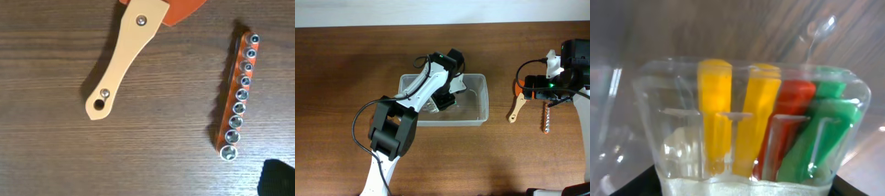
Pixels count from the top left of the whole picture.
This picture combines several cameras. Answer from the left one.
What is the remaining forward travel for the fingers to reach the socket strip at (238, 96)?
1: 165 mm
2: 46 mm
3: 70 mm
4: 108 mm
1
how much do we shift the wrist sideways to center the fingers on the socket strip at (238, 96)
1: right 113 mm
2: left 113 mm
1
To grab the scraper at (140, 29), do I steer left or right?
1: left
2: right
2
Along the gripper's forward direction, how far do the fingertips have left to the scraper at (140, 29)?
1: 354 mm
2: 190 mm
3: 659 mm
4: 1229 mm
2
